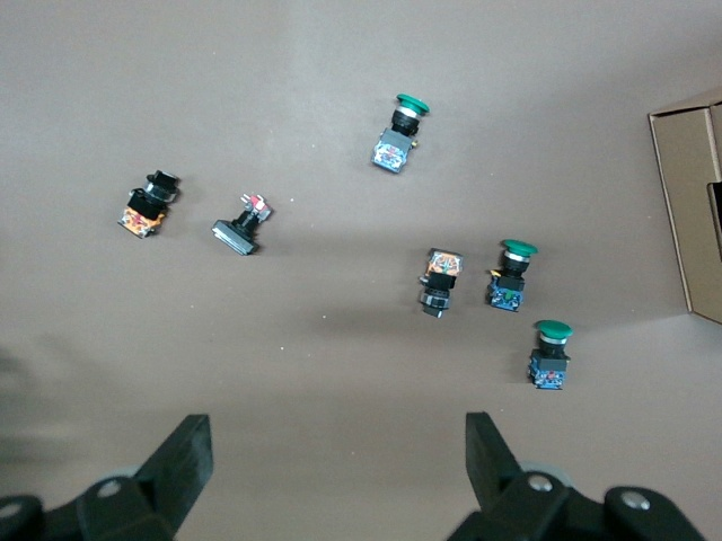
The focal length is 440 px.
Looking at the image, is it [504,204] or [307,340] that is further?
[307,340]

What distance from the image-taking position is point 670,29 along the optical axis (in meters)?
0.47

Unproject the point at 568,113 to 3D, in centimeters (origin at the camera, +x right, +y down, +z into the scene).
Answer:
(22.8, -17.8, 48.4)

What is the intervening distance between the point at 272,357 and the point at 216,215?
0.617 ft

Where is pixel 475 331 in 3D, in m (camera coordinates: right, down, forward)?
(0.138, 0.074, 0.539)

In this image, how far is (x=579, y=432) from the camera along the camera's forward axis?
0.56m

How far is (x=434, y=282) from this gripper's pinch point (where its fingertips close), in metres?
0.35

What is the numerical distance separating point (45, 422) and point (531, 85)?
0.74 meters

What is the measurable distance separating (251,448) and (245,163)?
14.44 inches

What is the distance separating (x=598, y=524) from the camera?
9.6 cm

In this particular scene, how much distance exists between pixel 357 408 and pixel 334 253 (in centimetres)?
20.5

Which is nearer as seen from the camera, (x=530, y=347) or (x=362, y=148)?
(x=362, y=148)

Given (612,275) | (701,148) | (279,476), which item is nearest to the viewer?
(701,148)

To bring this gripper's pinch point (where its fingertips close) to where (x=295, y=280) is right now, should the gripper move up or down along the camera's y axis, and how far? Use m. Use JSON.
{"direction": "up", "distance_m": 0.050}

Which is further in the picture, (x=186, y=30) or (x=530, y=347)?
(x=530, y=347)

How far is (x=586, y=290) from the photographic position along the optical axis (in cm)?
52.5

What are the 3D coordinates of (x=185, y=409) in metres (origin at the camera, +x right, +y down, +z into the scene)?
(-0.233, 0.180, 0.568)

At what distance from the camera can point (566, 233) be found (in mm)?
512

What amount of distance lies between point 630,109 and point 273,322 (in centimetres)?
48.0

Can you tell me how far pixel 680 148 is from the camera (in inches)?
17.83

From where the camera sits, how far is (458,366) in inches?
21.59

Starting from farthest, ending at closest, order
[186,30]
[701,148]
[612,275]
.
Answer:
[612,275]
[186,30]
[701,148]

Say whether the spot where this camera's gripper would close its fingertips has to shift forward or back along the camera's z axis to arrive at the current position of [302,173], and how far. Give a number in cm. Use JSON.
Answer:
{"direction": "forward", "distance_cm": 33.9}

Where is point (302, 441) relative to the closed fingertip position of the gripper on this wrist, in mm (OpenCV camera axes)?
(-70, 163, 410)

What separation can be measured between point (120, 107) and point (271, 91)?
0.17 m

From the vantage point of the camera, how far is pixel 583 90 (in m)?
0.48

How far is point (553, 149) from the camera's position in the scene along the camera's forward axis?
0.49 metres
